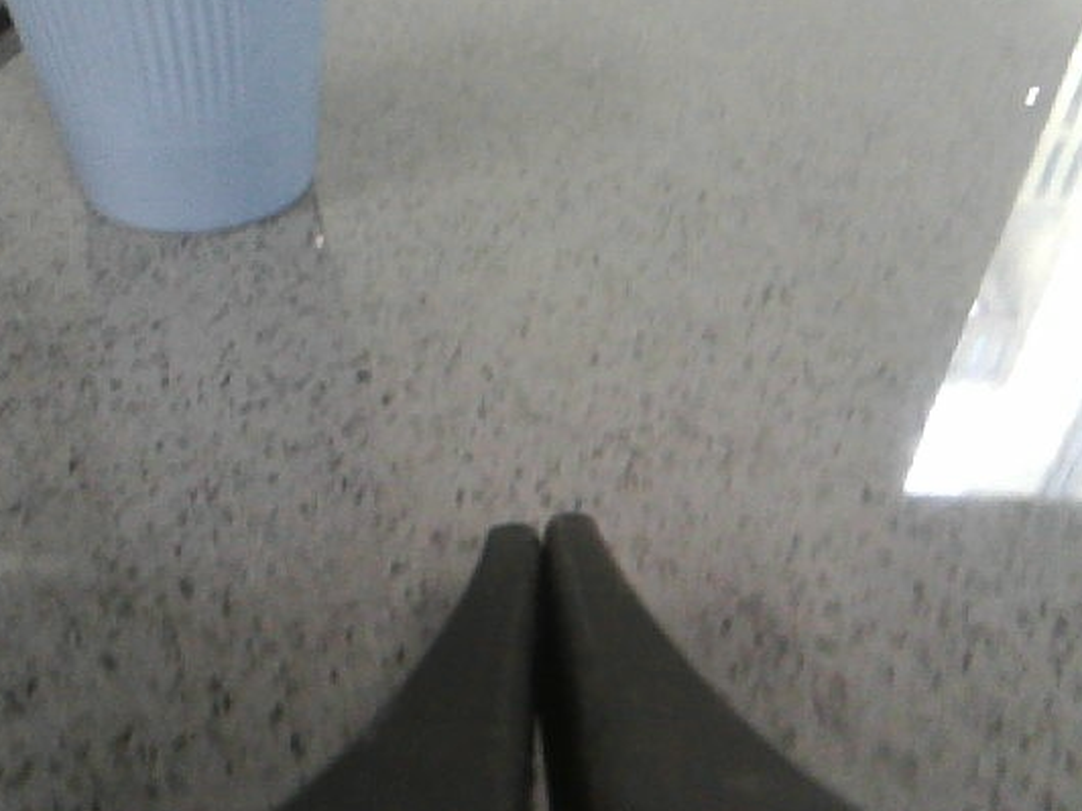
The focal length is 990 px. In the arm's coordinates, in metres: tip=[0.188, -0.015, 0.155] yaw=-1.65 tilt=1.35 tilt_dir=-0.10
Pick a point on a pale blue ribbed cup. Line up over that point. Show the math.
Pale blue ribbed cup: pixel (155, 29)
Going straight down, the gripper lands at: (539, 776)
Offset right in the picture ≈ -0.079 m
Offset up in the picture ≈ 0.126 m
Picture right, in the arm's axes = (cos(yaw), sin(yaw)) = (cos(-1.65), sin(-1.65)) = (-0.079, -0.997)
Picture up, in the arm's axes = (-sin(yaw), cos(yaw)) = (0.997, -0.079)
Move = offset right × picture right + offset up × picture up = -0.079 × (-0.079, -0.997) + 0.126 × (0.997, -0.079) = (0.132, 0.069) m
New position = tip + move = (0.188, -0.015) + (0.132, 0.069) = (0.320, 0.054) m
Length of the move = √(0.132² + 0.069²) = 0.149 m
Lined up already (within 0.02 m)? 0.149 ≥ 0.02, so no
